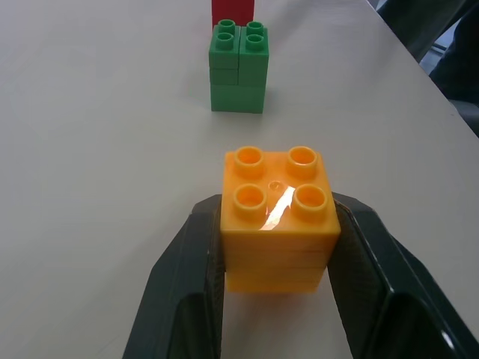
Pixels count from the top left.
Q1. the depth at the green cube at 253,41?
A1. 15.7 centimetres

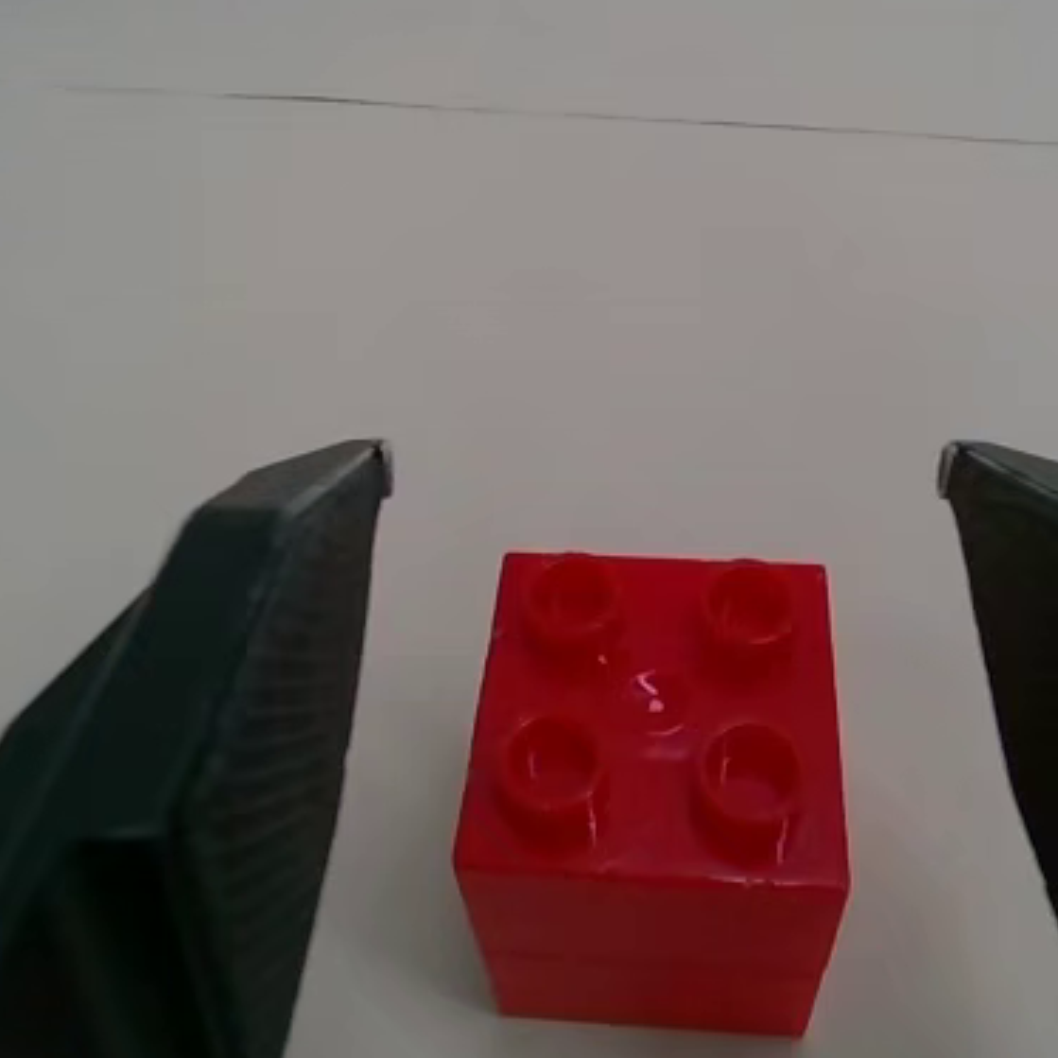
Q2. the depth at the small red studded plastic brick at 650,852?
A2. 9.1 centimetres

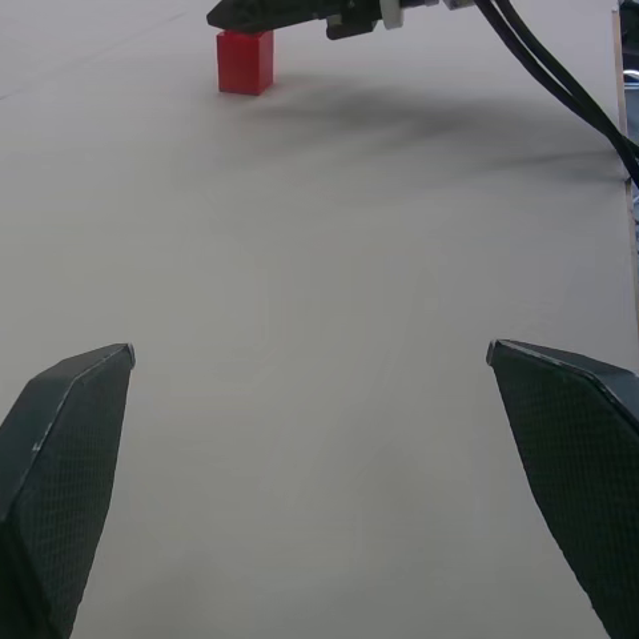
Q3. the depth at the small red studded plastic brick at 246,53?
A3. 32.7 centimetres

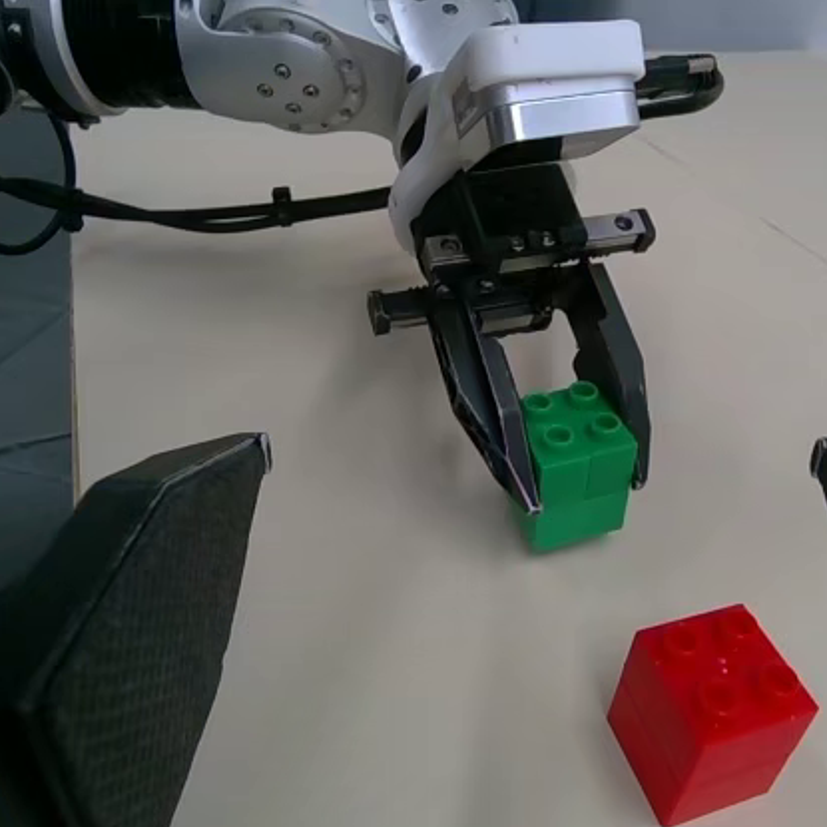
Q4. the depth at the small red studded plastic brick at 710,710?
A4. 17.3 centimetres

